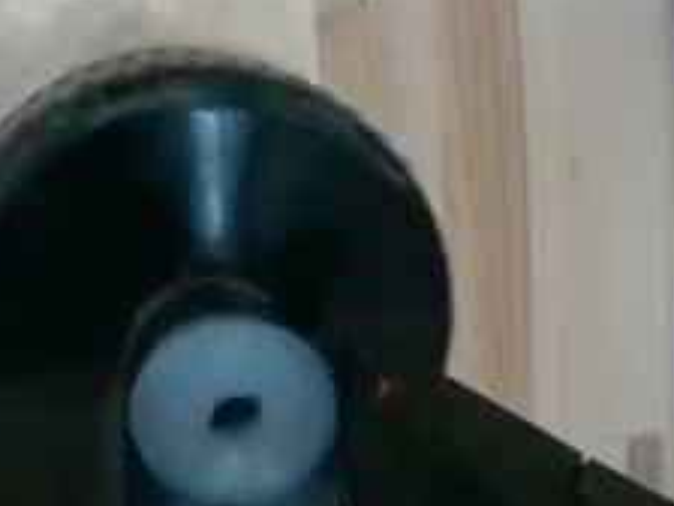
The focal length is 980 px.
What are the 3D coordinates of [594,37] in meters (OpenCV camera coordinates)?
(0.090, -0.078, 0.370)

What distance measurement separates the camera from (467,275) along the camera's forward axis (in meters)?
0.37

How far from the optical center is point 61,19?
0.982 feet

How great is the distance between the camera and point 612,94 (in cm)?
37.6

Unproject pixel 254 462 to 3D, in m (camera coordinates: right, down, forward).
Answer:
(-0.009, 0.021, 0.101)

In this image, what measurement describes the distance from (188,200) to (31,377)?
0.03 m

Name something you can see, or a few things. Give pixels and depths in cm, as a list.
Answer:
- small white knob [230, 408]: 9.9 cm
- black lid [188, 296]: 10.6 cm

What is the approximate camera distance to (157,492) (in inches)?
4.08

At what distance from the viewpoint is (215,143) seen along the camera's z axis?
0.372 ft

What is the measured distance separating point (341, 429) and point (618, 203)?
296mm

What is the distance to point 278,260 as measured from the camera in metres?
0.12

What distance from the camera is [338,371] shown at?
0.11m

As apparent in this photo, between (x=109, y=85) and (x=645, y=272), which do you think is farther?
(x=645, y=272)

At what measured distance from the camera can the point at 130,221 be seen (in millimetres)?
112

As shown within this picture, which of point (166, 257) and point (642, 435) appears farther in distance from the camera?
point (642, 435)

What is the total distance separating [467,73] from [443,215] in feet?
0.17

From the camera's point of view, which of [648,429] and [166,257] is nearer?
[166,257]

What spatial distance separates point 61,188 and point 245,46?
22.3cm
